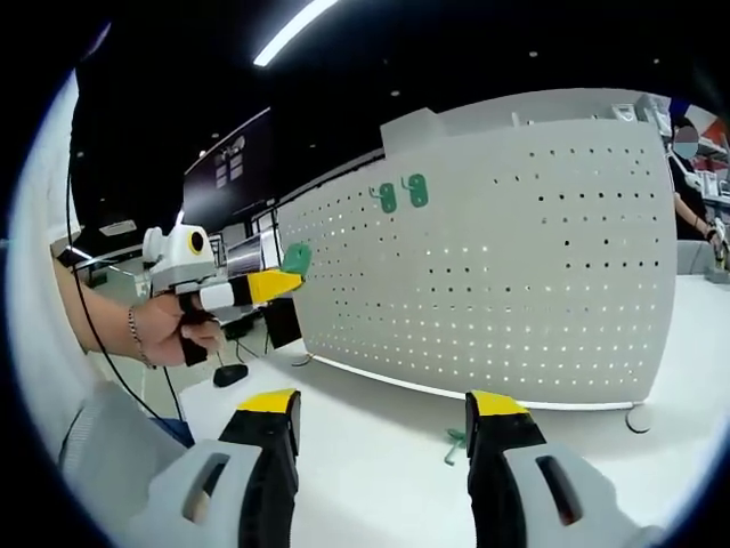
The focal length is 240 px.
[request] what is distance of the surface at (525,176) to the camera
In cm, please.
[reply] ~22.0 cm.
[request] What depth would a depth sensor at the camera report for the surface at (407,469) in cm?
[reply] ~21.9 cm.
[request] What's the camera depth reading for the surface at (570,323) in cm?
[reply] ~21.9 cm.
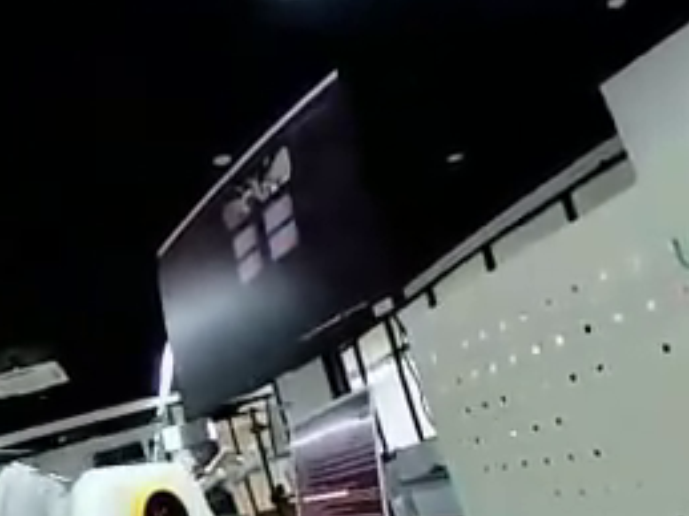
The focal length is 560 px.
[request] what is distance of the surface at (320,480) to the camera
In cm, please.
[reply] ~90.3 cm.
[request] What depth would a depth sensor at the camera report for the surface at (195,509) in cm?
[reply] ~18.0 cm.
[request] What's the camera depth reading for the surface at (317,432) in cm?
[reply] ~93.8 cm.
